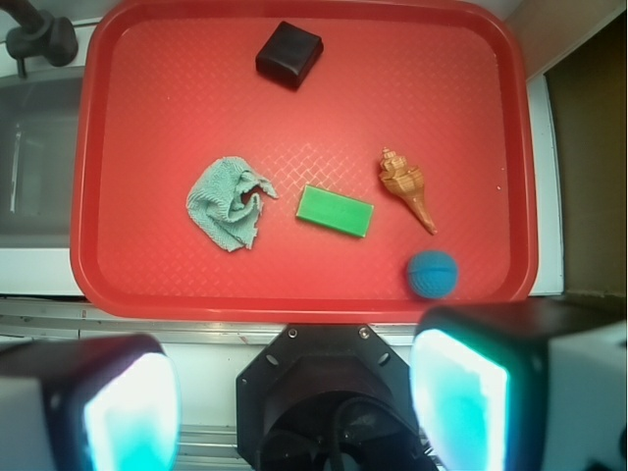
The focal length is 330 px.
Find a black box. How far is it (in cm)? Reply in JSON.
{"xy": [289, 52], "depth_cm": 27.5}
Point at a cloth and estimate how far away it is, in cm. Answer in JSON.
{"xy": [229, 202], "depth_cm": 25.6}
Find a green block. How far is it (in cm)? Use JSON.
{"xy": [335, 210], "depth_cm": 27.3}
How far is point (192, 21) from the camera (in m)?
0.297
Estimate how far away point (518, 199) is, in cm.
28.6
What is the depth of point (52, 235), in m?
0.286
